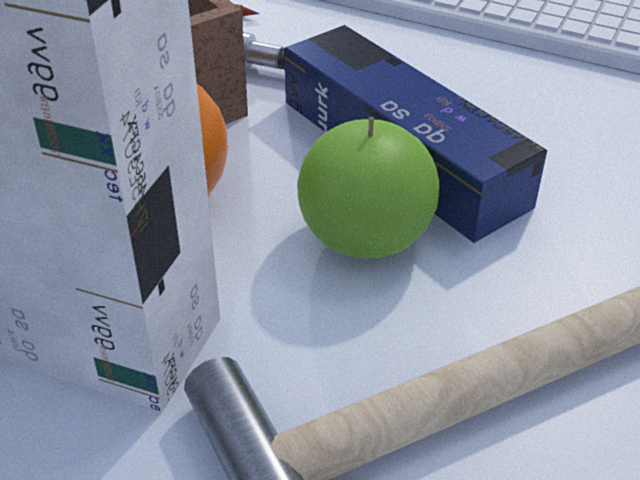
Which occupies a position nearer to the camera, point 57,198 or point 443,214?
point 57,198

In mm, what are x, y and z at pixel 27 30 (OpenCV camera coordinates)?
(-93, -66, 282)

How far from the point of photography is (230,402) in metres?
0.371

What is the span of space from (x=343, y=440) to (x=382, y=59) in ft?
0.885

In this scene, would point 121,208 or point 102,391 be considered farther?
point 102,391

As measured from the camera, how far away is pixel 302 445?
0.357 meters

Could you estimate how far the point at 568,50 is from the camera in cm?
62.6

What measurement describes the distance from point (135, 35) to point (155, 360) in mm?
144

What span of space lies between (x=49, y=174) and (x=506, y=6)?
0.432 metres

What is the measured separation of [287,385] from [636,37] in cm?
37.7

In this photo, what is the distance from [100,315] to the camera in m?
0.368

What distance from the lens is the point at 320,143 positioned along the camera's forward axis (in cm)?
45.1

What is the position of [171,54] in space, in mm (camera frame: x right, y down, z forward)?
(-54, -68, 326)

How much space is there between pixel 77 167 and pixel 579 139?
1.147ft

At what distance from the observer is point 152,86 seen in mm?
318

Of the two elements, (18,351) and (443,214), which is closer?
(18,351)

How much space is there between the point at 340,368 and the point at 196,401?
2.91 inches

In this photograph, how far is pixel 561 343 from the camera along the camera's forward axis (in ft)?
1.310

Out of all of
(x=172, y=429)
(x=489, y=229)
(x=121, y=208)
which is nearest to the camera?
(x=121, y=208)

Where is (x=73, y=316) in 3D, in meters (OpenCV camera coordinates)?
(-0.104, 0.032, 0.376)

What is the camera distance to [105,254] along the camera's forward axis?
1.119 ft

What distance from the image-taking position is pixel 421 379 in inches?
15.11

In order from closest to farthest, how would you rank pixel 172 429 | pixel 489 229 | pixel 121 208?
pixel 121 208, pixel 172 429, pixel 489 229
